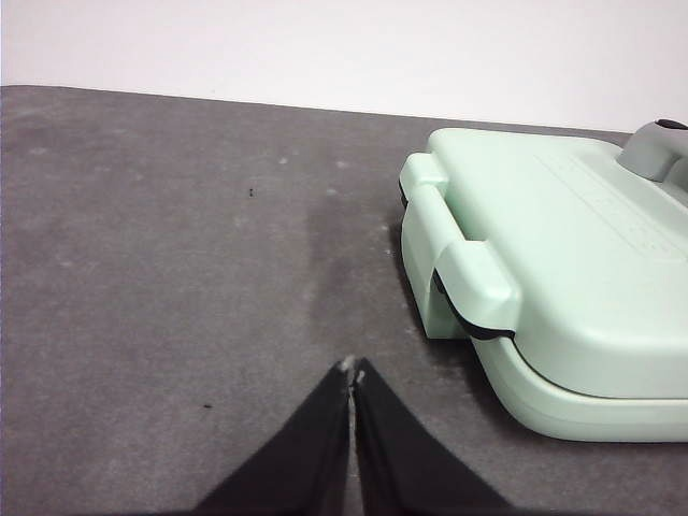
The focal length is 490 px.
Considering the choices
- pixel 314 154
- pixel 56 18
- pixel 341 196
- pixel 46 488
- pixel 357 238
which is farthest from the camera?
pixel 56 18

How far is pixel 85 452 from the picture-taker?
221mm

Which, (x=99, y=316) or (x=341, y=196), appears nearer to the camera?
(x=99, y=316)

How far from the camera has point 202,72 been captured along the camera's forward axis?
25.73 inches

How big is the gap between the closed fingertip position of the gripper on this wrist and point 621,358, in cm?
13.4

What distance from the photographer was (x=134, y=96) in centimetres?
65.0

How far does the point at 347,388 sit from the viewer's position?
10.6 centimetres

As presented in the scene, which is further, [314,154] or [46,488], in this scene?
[314,154]

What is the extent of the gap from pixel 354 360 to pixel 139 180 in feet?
0.941

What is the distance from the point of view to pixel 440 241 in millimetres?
272

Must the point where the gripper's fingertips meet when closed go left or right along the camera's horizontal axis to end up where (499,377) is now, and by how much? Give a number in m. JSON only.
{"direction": "right", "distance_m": 0.069}

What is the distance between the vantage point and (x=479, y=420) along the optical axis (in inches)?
10.15

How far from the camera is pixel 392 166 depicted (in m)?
0.535

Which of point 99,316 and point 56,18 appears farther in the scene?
point 56,18

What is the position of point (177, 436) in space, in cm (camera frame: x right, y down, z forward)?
(-8.2, 8.5, 23.2)

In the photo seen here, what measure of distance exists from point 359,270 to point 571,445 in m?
0.177

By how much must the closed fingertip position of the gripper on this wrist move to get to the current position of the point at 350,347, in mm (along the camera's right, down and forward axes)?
(-2, 24, 171)

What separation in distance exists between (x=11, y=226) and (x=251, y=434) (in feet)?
0.867

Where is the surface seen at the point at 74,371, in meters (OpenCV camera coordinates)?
(-0.146, 0.059, 0.258)

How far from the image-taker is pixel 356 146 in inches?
22.61

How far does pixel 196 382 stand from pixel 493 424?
0.159 m

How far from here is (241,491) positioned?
2.77 inches

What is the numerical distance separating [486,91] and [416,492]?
0.721 meters

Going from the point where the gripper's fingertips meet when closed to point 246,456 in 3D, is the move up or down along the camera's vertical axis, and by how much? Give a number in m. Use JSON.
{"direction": "down", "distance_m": 0.062}

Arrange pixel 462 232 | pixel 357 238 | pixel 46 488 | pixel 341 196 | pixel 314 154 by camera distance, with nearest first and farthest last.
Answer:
pixel 46 488, pixel 462 232, pixel 357 238, pixel 341 196, pixel 314 154

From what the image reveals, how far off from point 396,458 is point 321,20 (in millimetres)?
655

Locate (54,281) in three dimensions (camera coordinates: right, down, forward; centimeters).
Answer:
(-19.2, 1.5, 31.7)
